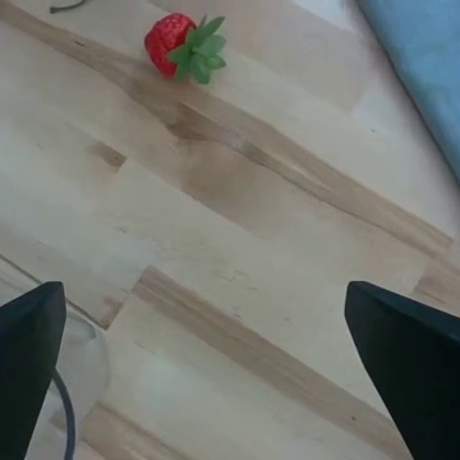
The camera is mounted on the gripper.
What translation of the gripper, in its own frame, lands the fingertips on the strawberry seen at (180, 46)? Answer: Left by 1.0 cm; up by 6.9 cm; forward by 14.1 cm
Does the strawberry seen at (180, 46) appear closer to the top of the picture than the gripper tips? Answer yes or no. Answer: Yes
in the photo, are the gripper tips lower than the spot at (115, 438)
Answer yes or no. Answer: No
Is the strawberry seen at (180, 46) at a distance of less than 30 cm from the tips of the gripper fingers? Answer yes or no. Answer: Yes
